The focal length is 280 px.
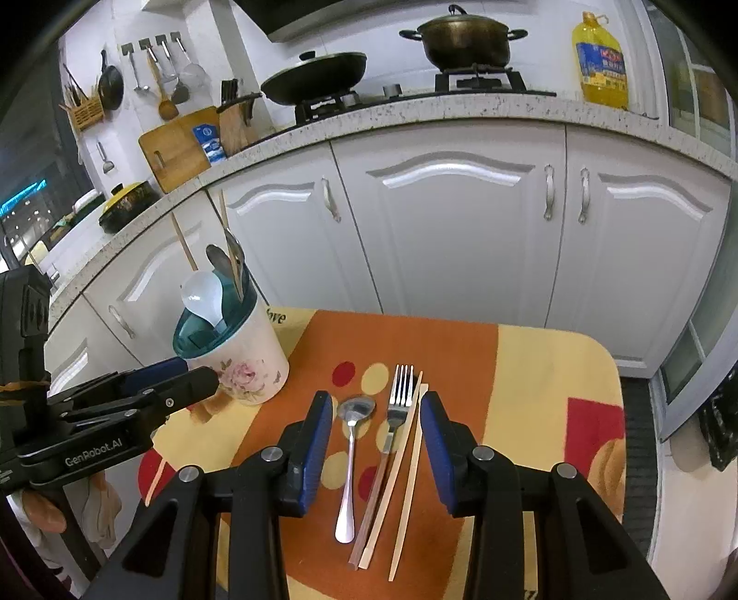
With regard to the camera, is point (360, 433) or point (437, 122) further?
point (437, 122)

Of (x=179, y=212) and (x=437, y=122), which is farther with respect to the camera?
(x=179, y=212)

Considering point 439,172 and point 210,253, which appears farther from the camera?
point 439,172

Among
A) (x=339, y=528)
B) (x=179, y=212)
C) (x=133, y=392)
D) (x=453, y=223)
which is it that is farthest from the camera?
(x=179, y=212)

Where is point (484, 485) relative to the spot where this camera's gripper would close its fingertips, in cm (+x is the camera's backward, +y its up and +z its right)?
(6.3, -0.7, 3.0)

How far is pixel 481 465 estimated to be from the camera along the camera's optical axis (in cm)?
7.2

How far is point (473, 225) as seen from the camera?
0.514 metres

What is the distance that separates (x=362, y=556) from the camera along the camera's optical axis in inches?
7.17

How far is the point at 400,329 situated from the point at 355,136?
1.263ft

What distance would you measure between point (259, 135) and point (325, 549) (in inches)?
51.15

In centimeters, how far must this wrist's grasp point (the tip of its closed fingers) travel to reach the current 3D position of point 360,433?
16.2

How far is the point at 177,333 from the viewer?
28.5 centimetres

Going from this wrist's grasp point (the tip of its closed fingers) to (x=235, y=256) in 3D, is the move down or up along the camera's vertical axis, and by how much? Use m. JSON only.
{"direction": "up", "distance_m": 0.117}

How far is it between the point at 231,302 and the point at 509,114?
0.491m

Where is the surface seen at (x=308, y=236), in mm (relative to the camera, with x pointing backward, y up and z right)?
(-695, 236, -163)

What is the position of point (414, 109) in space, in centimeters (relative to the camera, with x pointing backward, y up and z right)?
(-36.5, 36.0, 7.1)

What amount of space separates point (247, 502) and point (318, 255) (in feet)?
2.384

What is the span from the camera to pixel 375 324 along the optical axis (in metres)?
0.381

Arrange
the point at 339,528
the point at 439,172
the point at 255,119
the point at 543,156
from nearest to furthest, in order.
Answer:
the point at 339,528, the point at 543,156, the point at 439,172, the point at 255,119

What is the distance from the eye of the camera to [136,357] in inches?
21.71

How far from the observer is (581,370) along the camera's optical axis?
9.77 inches

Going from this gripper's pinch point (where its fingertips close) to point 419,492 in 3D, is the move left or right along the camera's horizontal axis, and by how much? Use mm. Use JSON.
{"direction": "right", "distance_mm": 41}

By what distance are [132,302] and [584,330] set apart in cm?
114.1

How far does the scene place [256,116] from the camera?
2.863 feet

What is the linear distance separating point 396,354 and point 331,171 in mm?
427

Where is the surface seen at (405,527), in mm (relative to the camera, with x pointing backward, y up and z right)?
(-197, -169, 29)

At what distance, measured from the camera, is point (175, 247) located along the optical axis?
2.061 feet
